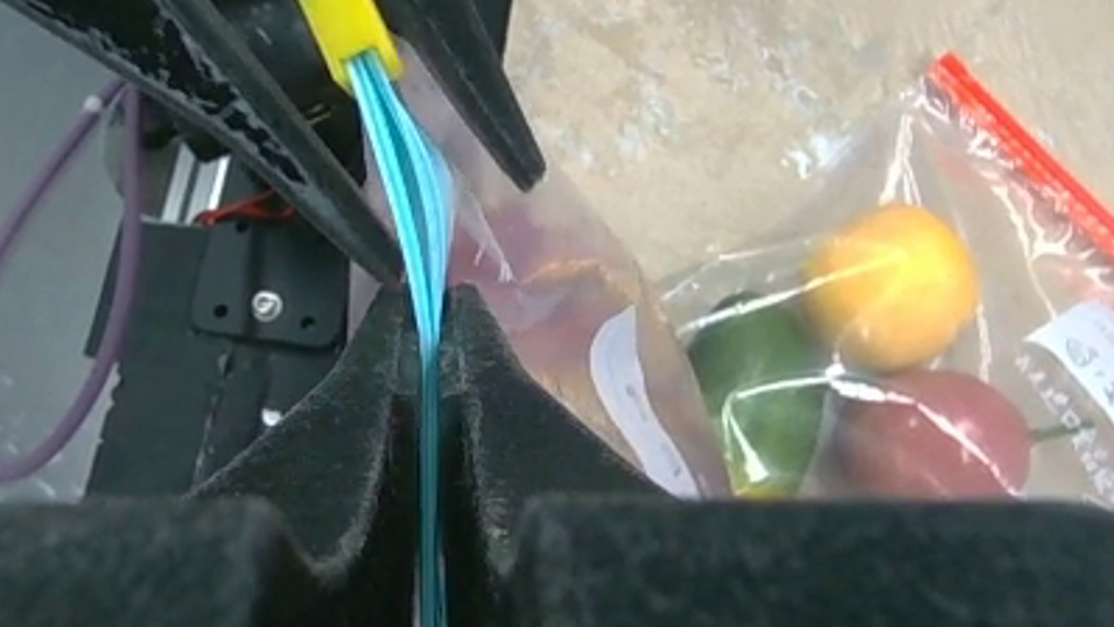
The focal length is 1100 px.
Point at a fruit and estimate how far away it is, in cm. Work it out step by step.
Position in the image: (888, 284)
Endpoints: (820, 339), (962, 244)
Apparent span = √((962 − 820)² + (339 − 244)²) = 171 px
True span ≈ 6.4 cm
Depth = focal length × true span ÷ apparent span = 1100 × 6.4 ÷ 171 = 41.2 cm
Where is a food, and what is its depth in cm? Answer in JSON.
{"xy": [759, 365], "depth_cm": 40.1}
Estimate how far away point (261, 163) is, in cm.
14.7
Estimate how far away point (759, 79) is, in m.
0.499
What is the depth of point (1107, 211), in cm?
45.0
